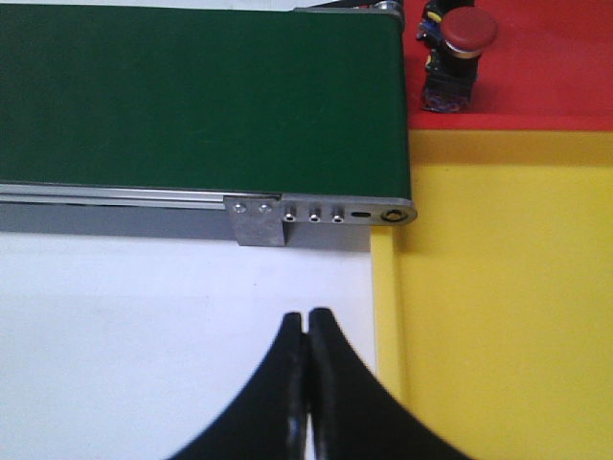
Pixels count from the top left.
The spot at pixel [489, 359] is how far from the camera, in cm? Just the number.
30.0

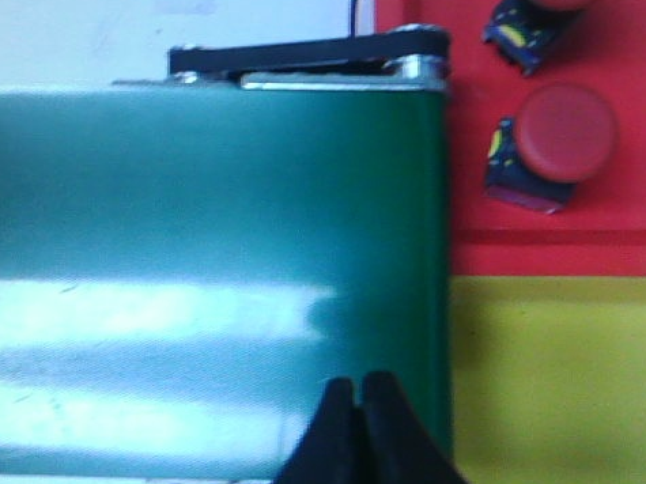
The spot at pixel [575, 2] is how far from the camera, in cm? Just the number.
25.1

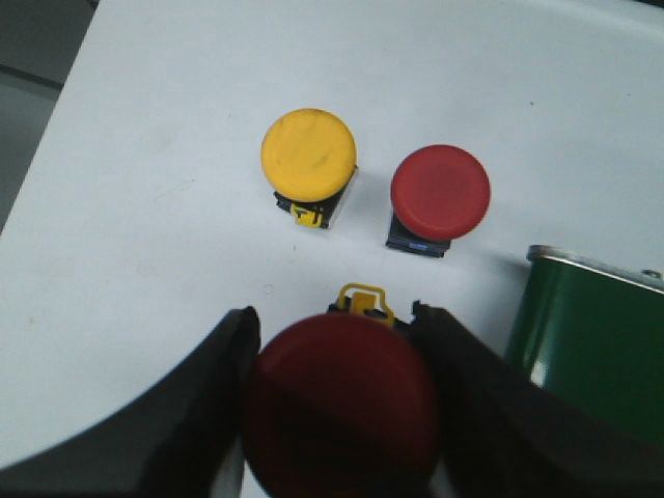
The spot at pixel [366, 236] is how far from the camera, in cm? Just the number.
27.4

